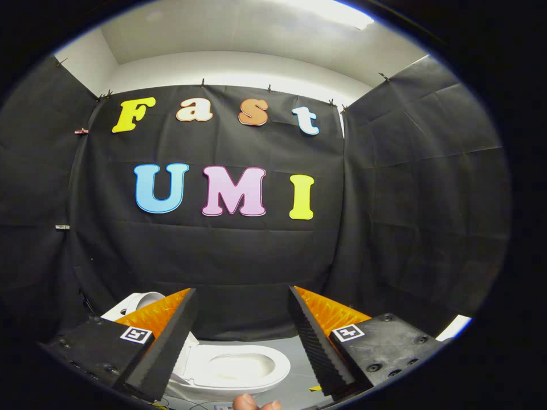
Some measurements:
is the camera less than 200 cm away from pixel 224,263
Answer yes or no.
Answer:
Yes.
how far apart pixel 323,149 and pixel 186,114
Use centimeters. Answer in a sentence.
Answer:
The actual distance between pixel 323,149 and pixel 186,114 is close to 106.2 cm.
How do pixel 401,163 and pixel 323,149 compare, which is closer to the camera? Answer in a sentence.
Answer:
Pixel 401,163 and pixel 323,149 differ in depth, and the closer of them is pixel 401,163.
So how far away from us is pixel 330,169 in this picture (centimeters)? Answer in a sentence.
Answer:
The estimated depth of pixel 330,169 from the camera is 132.0 cm.
Need depth of pixel 154,276 from the camera. Use centimeters. Answer in a sentence.
Answer:
The camera is separated from pixel 154,276 by 84.4 cm.
How far is pixel 260,310 from where the picture was taken (centimeters)? Answer in a sentence.
Answer:
Looking through the camera, pixel 260,310 is about 102.3 cm away.
